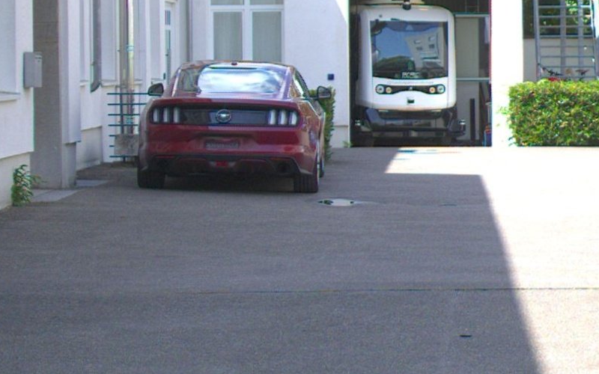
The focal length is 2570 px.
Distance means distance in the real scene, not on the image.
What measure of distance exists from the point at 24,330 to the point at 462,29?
3295 cm

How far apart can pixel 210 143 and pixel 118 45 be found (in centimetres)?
640

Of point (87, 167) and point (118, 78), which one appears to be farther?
point (118, 78)

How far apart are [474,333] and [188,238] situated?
6752mm

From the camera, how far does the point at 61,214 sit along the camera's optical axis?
22334 millimetres

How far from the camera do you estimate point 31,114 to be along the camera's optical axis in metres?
23.4

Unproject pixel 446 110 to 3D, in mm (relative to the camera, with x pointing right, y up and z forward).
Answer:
(2568, 1334, 44724)

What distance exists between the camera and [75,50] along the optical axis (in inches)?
1048

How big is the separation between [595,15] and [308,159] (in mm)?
22887

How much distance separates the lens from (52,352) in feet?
41.7

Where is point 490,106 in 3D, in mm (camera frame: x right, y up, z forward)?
(3576, 1495, 47806)

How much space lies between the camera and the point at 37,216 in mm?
22183

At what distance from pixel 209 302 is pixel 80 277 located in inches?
71.0

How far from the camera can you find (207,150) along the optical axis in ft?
86.5

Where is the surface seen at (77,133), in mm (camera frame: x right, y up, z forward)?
(-2293, 548, 26671)

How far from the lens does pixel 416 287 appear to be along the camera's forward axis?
15.1 metres

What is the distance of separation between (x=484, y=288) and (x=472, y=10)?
39.7 metres

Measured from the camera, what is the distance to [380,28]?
4491 centimetres

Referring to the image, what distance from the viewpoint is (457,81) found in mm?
44989

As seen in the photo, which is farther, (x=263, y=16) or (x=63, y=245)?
(x=263, y=16)

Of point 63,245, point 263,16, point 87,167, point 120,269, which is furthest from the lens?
point 263,16

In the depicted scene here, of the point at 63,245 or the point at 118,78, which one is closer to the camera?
the point at 63,245

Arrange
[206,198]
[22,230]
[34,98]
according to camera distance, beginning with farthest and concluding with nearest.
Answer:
[206,198] → [34,98] → [22,230]
